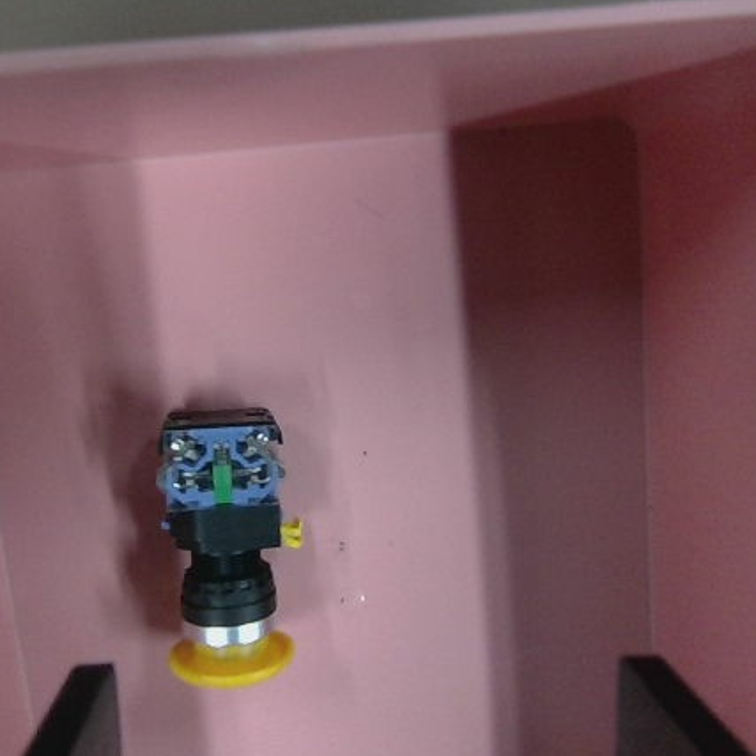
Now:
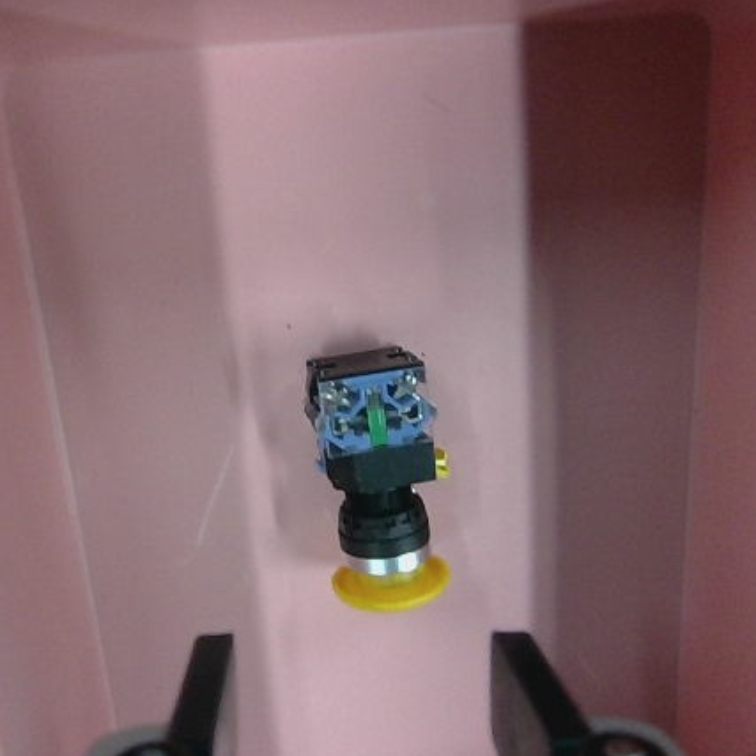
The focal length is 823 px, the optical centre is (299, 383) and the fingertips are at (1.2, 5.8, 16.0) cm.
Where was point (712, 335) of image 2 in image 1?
[660, 430]
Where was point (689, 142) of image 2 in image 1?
[624, 239]
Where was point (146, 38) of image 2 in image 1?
[78, 153]
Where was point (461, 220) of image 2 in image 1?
[396, 317]
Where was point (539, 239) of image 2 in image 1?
[475, 336]
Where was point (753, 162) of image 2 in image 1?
[688, 253]
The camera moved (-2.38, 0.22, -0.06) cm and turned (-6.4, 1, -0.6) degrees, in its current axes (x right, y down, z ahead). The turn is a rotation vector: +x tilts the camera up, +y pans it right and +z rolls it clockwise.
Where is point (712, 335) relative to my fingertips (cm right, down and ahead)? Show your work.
In image 1: (660, 430)
Lens distortion: small
With the camera's turn undone = (660, 430) rotated by (6.4, -1, 0.6) degrees = (643, 342)
Disparity in x = 643 - 712 = -69 px
Pixels from centre = 643 - 299 = 344 px
Depth = (focal length · move right - pixels from centre · move ahead) / disparity = (823 · (-2.38) - 344 · (-0.06)) / (-69) = (-1958.74 - (-20.64)) / (-69) = -1938.1 / (-69) = 28.1 cm
Right of the camera = (x - centre x) · depth / focal length = (712 - 299) · 28.1 / 823 = 14.1 cm
Down from the camera = (y - centre y) · depth / focal length = (335 - 383) · 28.1 / 823 = -1.6 cm
From the fingertips = (right, down, depth) - fingertips = (14.1, -1.6, 28.1) - (1.2, 5.8, 16.0) = (12.9, -7.4, 12.1) cm
Would closing now pinch that exact spot? no
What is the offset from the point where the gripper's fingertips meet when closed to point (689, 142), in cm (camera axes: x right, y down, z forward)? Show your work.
In image 1: (624, 239)
Lens distortion: small
With the camera's turn undone = (624, 239) rotated by (6.4, -1, 0.6) degrees = (618, 147)
Disparity in x = 618 - 689 = -71 px
Pixels from centre = 618 - 299 = 319 px
Depth = (focal length · move right - pixels from centre · move ahead) / disparity = (823 · (-2.38) - 319 · (-0.06)) / (-71) = (-1958.74 - (-19.14)) / (-71) = -1939.6 / (-71) = 27.3 cm
Right of the camera = (x - centre x) · depth / focal length = (689 - 299) · 27.3 / 823 = 12.9 cm
Down from the camera = (y - centre y) · depth / focal length = (142 - 383) · 27.3 / 823 = -8.0 cm
From the fingertips = (right, down, depth) - fingertips = (12.9, -8.0, 27.3) - (1.2, 5.8, 16.0) = (11.7, -13.8, 11.3) cm
Would closing now pinch that exact spot? no
